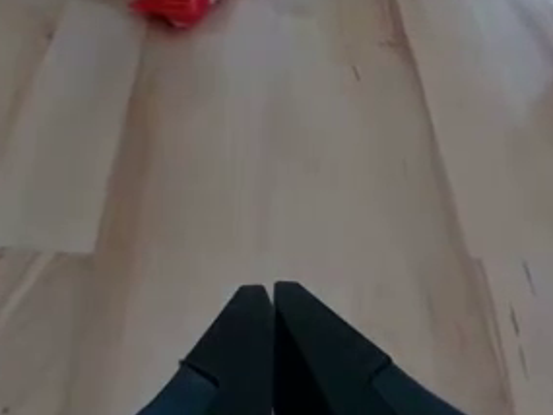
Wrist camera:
camera-nearest of point (245, 177) and point (330, 394)	Point (330, 394)
point (286, 76) behind point (35, 179) (depth)	7 centimeters
depth to point (385, 20)	36 centimeters
point (414, 359) z-depth	21 centimeters
